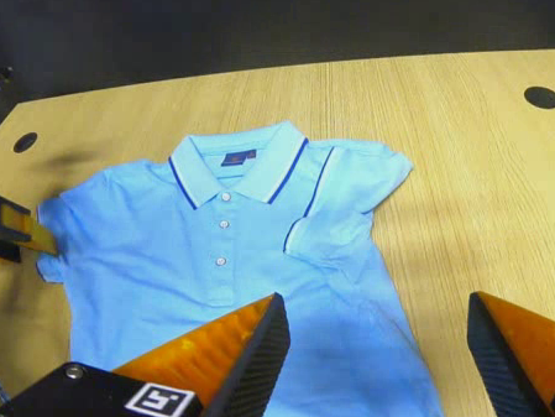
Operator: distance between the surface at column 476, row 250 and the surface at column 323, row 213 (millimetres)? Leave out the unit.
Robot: 142
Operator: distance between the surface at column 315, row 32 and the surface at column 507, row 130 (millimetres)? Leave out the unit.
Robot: 307
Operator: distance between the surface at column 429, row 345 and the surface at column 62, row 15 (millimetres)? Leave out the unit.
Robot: 684
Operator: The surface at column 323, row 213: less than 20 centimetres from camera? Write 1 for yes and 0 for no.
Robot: 0
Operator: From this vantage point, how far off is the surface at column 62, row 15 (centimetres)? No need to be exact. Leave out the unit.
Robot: 50
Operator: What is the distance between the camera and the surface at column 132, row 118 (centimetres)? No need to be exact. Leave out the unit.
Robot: 56
